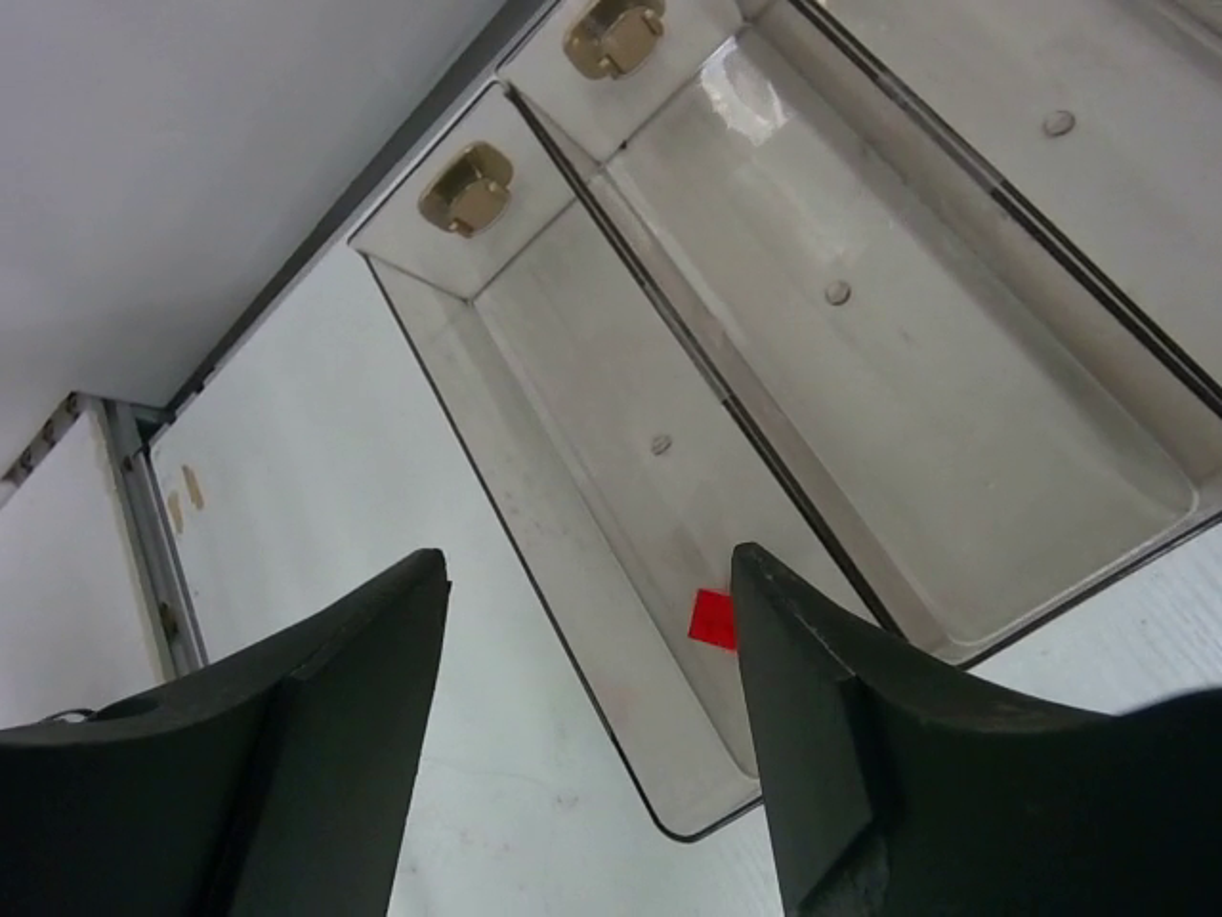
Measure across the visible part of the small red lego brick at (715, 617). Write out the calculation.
Real size ≈ 1.7 cm
Opposite edges: (711, 644), (721, 590)
Apparent size = sqrt((721 - 711)^2 + (644 - 590)^2) = 55 px
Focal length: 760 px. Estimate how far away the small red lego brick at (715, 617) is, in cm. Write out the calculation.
Depth = focal length * real size / apparent size = 760 * 1.7 / 55 = 23.5 cm
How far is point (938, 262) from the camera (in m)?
0.233
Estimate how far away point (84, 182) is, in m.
0.377
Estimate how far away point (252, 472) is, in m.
0.381
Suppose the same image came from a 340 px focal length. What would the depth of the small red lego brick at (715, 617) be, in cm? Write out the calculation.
Depth = focal length * real size / apparent size = 340 * 1.7 / 55 = 10.5 cm
